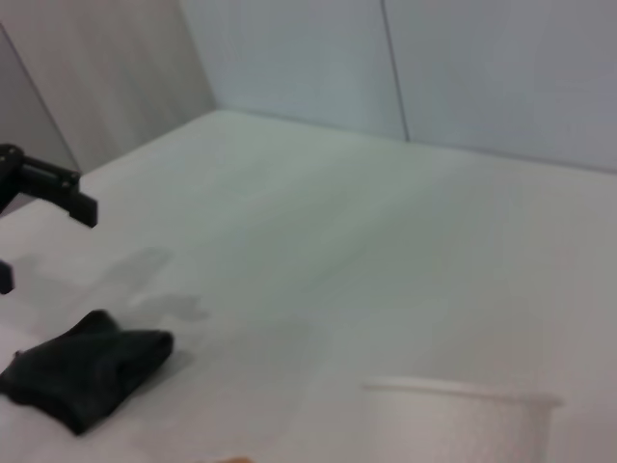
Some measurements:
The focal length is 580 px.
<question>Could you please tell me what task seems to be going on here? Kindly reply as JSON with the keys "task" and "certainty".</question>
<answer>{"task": "possibly picking up or moving a dark cloth on a table", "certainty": "low"}</answer>
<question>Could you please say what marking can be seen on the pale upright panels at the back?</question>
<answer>A thin, dark, near-vertical line</answer>
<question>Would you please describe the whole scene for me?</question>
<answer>A crumpled dark cloth lies on a plain white surface at the lower left, with part of a black mechanical-looking object above it at the left edge. A pale, rimmed object that looks like a container is at the bottom right. Light grey panels stand along the back of the surface.</answer>
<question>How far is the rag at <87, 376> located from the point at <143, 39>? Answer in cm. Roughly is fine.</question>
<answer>91 cm</answer>
